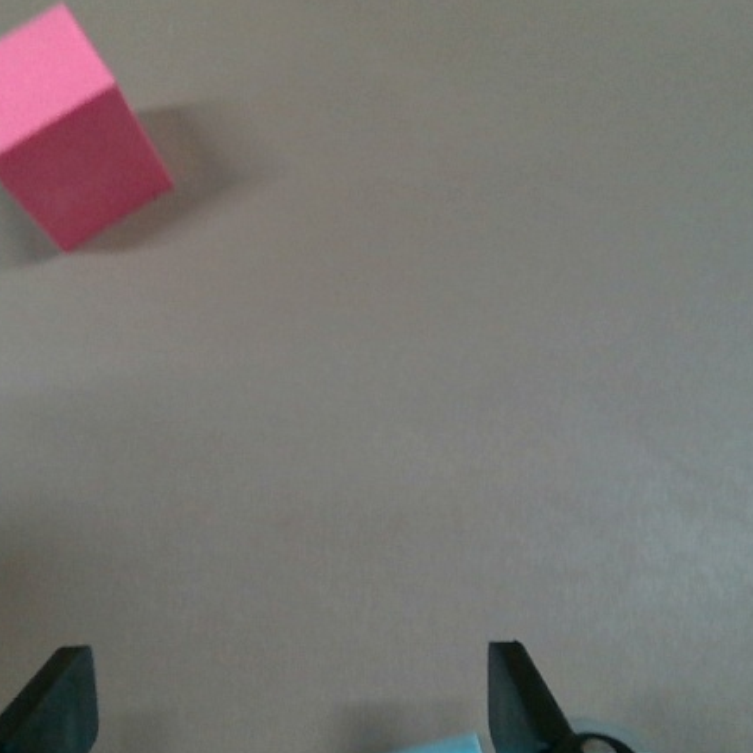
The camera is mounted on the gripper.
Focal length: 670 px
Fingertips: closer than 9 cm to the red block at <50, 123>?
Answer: no
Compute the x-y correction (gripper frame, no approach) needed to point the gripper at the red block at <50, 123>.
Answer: left by 9.6 cm, up by 15.7 cm
